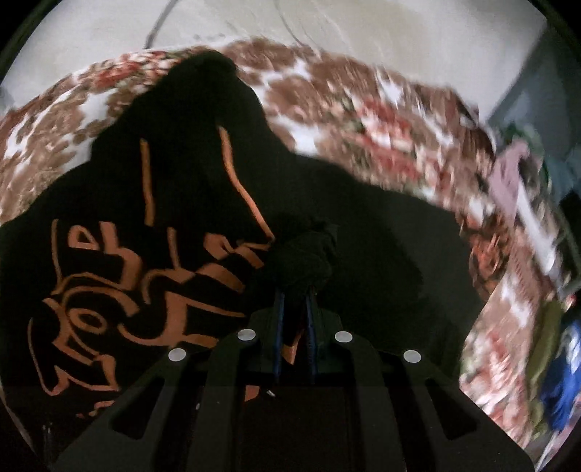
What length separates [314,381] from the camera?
6.4 cm

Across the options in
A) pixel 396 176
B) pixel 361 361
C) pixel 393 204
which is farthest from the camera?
pixel 396 176

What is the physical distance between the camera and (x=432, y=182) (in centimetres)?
39.6

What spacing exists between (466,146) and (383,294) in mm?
712

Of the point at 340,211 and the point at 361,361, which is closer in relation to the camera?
the point at 361,361

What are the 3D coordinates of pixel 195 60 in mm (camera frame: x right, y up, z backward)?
(-177, 322, -274)

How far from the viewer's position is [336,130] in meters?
0.376

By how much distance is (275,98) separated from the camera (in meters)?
0.361

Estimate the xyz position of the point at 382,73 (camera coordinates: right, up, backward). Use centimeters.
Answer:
(25.0, 47.1, -46.2)

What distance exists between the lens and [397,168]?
1.196 ft

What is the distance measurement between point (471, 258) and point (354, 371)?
0.382 metres

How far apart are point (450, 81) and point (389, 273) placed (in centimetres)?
83.4

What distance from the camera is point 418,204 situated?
32.2cm

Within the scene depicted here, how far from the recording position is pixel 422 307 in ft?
0.727

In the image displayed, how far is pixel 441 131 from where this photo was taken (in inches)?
20.59

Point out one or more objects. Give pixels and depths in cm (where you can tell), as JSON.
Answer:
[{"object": "pale wall", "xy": [381, 28]}, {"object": "black garment", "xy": [163, 225], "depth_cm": 19.0}]

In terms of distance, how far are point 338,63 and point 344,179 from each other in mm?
402

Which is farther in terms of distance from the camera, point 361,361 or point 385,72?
point 385,72
